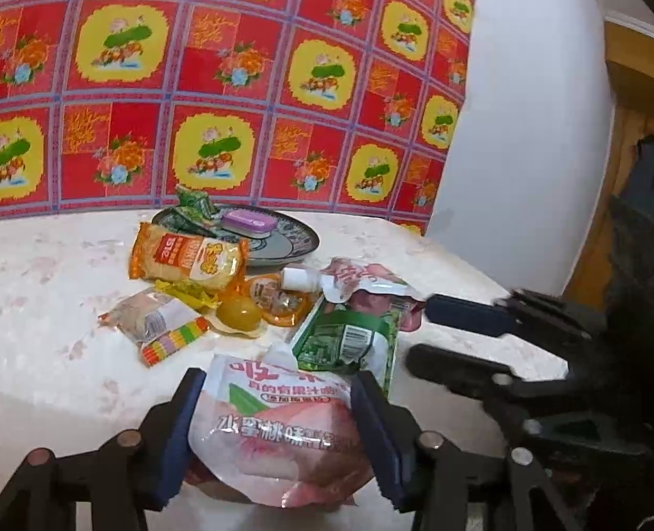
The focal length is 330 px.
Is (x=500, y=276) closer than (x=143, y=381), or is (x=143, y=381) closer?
(x=143, y=381)

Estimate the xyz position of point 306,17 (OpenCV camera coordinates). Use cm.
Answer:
(-1.3, -37.1, 37.6)

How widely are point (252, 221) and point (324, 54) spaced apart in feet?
0.998

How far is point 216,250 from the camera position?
0.225 metres

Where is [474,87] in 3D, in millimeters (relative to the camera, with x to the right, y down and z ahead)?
(363, -423, 623)

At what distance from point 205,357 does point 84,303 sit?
0.102m

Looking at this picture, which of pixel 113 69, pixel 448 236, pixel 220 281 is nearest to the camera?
pixel 220 281

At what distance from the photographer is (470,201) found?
2.627 feet

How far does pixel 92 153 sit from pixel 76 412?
13.71 inches

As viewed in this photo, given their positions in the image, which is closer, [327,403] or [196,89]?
[327,403]

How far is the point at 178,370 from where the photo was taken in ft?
0.506

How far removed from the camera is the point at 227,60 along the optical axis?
0.355 m

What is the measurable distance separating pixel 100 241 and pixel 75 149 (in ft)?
0.522

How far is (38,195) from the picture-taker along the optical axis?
28.4cm

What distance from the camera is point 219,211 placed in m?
0.357

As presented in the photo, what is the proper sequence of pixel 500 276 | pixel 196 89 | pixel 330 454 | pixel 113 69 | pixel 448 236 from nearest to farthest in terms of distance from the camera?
pixel 330 454 → pixel 113 69 → pixel 196 89 → pixel 448 236 → pixel 500 276

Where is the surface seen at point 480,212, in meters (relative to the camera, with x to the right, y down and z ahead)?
(0.446, -0.158, 0.848)

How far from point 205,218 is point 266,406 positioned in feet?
0.872

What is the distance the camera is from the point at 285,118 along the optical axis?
0.444 m

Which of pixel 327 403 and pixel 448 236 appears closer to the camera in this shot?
pixel 327 403

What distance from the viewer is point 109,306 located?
18.2 cm

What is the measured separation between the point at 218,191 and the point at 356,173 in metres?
0.249

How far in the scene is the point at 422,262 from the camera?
422mm
